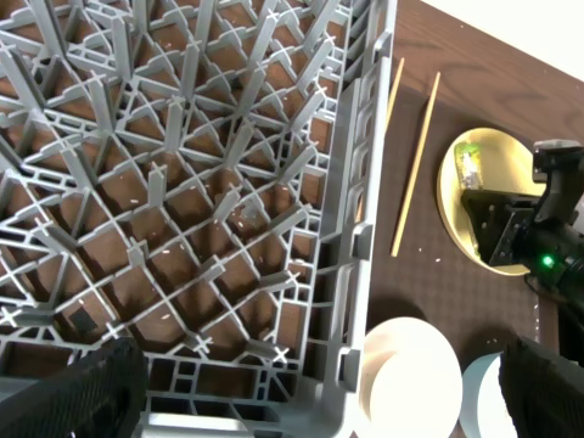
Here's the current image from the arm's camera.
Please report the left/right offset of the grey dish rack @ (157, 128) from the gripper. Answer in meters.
left 0.14 meters
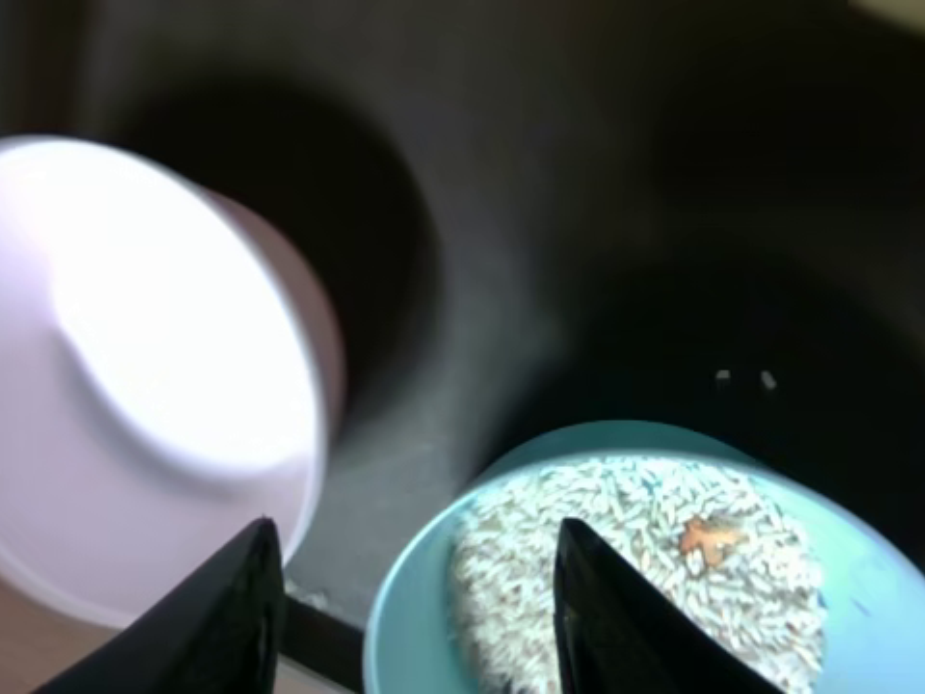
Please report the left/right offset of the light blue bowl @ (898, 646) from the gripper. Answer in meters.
right 0.10 meters
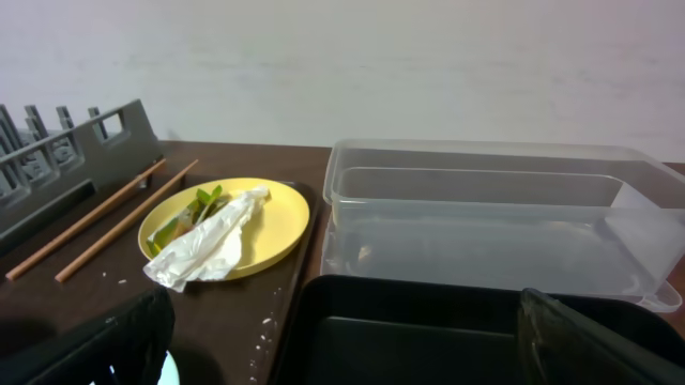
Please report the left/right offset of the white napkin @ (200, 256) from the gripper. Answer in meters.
left 0.13 meters
